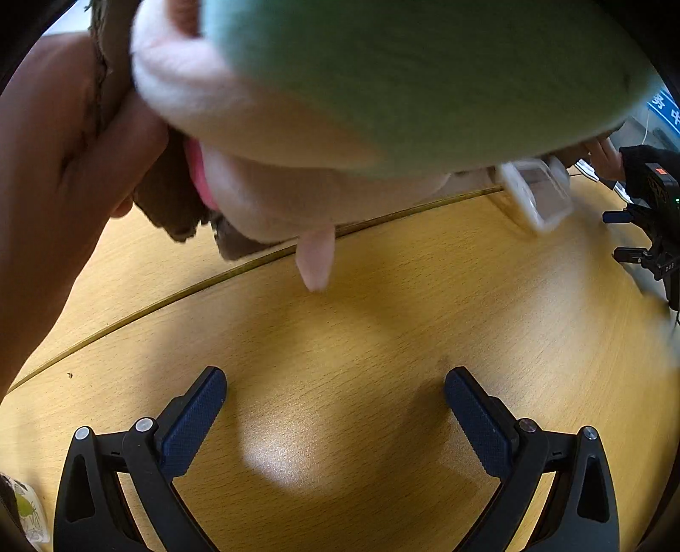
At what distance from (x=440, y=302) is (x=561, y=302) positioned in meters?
0.106

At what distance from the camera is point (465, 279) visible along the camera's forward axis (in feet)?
0.493

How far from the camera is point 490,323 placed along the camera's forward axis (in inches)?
5.18

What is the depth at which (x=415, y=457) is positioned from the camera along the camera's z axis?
9.3cm

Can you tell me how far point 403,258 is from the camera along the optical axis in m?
0.159

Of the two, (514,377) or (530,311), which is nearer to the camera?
(514,377)

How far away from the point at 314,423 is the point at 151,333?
110mm

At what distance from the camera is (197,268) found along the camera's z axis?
0.156 meters

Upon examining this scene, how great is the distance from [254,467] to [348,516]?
46 millimetres

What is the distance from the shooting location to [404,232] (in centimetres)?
17.3

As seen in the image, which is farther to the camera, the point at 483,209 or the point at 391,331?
the point at 483,209

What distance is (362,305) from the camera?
0.458ft

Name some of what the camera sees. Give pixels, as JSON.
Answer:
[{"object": "printed packet", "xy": [30, 514]}, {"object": "phone case", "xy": [538, 191]}]

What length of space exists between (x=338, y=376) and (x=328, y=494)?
0.055 meters

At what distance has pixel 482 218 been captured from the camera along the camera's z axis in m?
0.187

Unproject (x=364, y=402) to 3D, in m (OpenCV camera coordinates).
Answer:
(0.013, 0.049, 0.109)

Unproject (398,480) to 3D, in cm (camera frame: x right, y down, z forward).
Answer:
(2.6, 7.9, 8.7)

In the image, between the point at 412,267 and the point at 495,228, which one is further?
the point at 495,228
